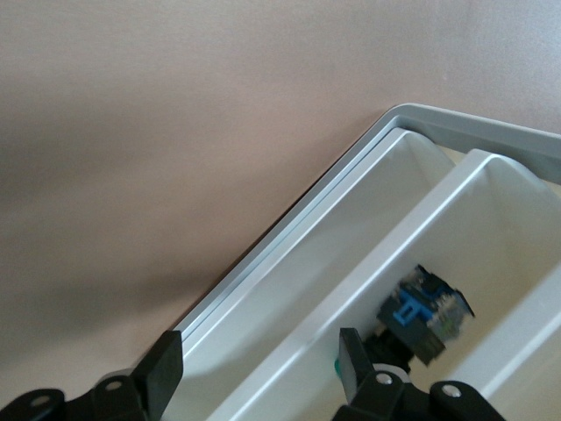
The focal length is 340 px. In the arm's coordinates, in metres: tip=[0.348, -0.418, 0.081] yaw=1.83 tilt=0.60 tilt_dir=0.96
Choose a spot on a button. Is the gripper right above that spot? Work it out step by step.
Button: at (419, 314)
Going straight down, the gripper lands at: (215, 245)
Error right in the image ≈ 0.078 m
Error up in the image ≈ 0.003 m
Image right, in the arm's axes = (cos(yaw), sin(yaw)) = (cos(1.83), sin(1.83)) = (-0.256, 0.967)
Image up, in the arm's axes = (-sin(yaw), cos(yaw)) = (-0.967, -0.256)
Move = error right × image right + error up × image up = 0.078 × (-0.256, 0.967) + 0.003 × (-0.967, -0.256) = (-0.023, 0.075) m
New position = tip + move = (0.348, -0.418) + (-0.023, 0.075) = (0.325, -0.343) m
Distance to move = √((-0.023)² + 0.075²) = 0.078 m
Lined up (within 0.02 m)? 0.078 ≥ 0.02, so no
